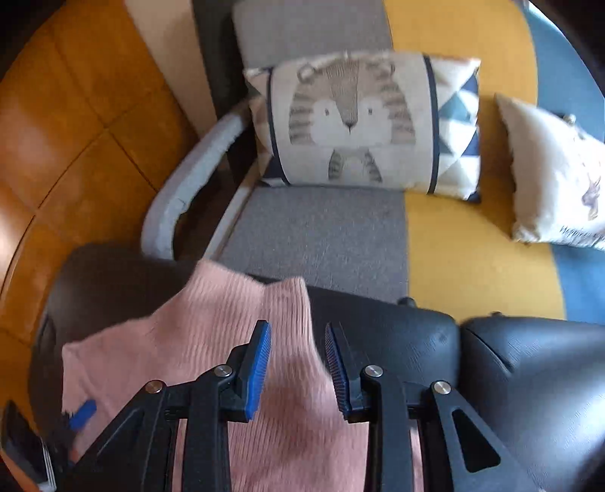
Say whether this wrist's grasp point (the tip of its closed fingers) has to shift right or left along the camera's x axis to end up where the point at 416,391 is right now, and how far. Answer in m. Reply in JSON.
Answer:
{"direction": "right", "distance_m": 0.043}

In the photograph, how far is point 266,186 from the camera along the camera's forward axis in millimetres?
566

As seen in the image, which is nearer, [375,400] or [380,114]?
[375,400]

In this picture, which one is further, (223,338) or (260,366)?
(223,338)

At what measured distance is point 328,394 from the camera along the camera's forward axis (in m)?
0.135

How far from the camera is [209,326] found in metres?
0.171

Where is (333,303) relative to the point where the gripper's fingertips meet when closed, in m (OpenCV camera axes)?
(0.028, -0.005, 0.053)

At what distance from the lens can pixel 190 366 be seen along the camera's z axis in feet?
0.495

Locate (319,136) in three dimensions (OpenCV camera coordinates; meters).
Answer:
(0.046, -0.262, 0.425)

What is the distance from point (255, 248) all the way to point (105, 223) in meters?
0.654

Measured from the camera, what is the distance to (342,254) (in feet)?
1.320

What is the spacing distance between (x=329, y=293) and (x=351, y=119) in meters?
0.370

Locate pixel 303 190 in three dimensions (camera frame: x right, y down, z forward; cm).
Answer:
(1.5, -17.0, 52.1)

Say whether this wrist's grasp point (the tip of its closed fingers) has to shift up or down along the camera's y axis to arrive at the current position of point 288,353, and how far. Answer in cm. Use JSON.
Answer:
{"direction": "down", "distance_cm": 2.7}

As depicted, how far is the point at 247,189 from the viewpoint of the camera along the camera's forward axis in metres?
0.592

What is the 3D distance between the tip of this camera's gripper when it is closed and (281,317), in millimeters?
48

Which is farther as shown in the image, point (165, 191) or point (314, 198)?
point (314, 198)

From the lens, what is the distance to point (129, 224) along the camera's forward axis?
73.6 centimetres

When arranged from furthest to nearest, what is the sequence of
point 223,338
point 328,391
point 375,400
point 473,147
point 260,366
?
point 473,147 → point 223,338 → point 328,391 → point 260,366 → point 375,400

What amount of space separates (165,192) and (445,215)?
559 mm

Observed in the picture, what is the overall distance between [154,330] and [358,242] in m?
0.350

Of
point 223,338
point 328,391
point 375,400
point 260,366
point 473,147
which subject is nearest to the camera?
point 375,400

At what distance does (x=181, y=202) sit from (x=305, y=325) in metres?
0.340

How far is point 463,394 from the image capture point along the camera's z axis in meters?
0.116

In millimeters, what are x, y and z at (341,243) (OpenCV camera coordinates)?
(81, -37, 417)

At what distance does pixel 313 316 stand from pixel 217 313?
7.7 cm

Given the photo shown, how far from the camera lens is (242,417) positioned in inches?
2.51
